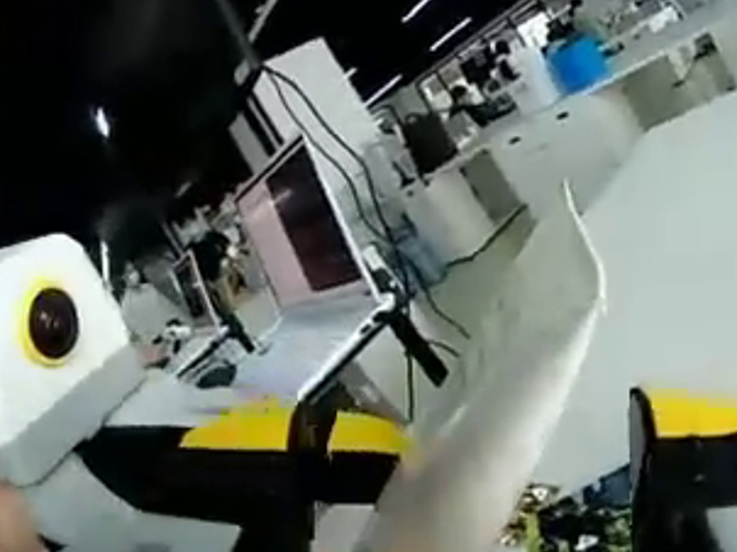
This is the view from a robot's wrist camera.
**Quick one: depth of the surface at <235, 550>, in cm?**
6.6 cm

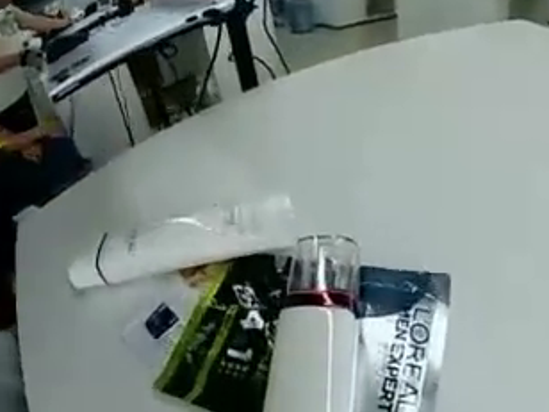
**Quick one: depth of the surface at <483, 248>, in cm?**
22.7 cm

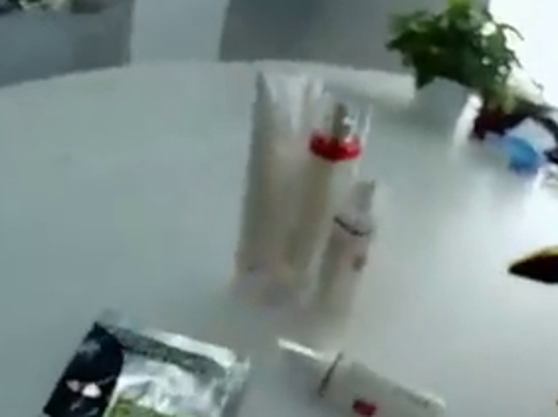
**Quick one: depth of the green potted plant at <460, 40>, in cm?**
90.9 cm

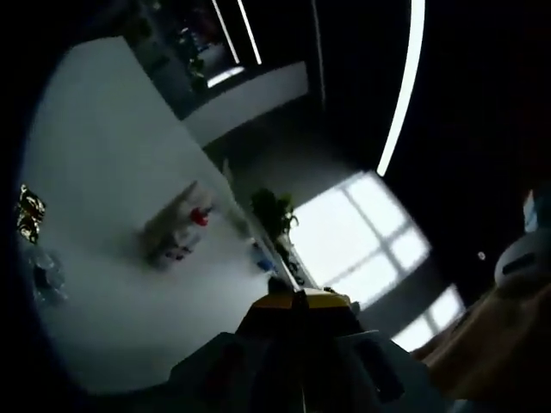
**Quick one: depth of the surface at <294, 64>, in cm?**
211.2 cm

